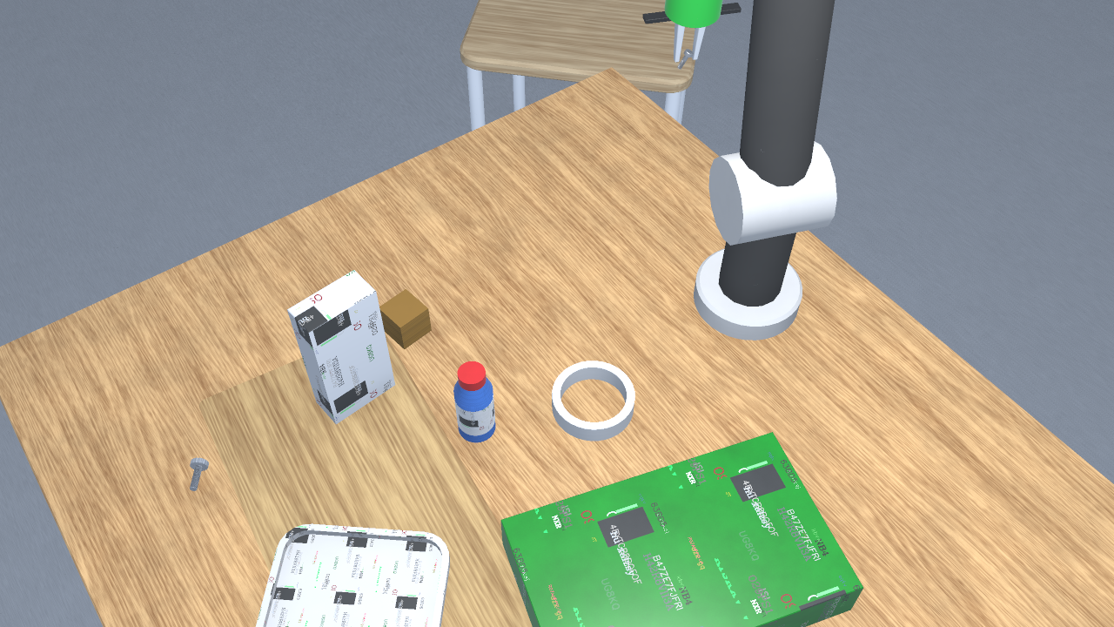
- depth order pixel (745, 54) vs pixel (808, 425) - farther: pixel (745, 54)
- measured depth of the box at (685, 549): 99.9 centimetres
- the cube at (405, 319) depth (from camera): 119.6 centimetres
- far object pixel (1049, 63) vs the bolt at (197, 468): pixel (1049, 63)
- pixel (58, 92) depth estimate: 251.9 centimetres
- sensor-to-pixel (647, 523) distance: 101.6 centimetres
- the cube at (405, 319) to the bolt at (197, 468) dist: 28.3 centimetres
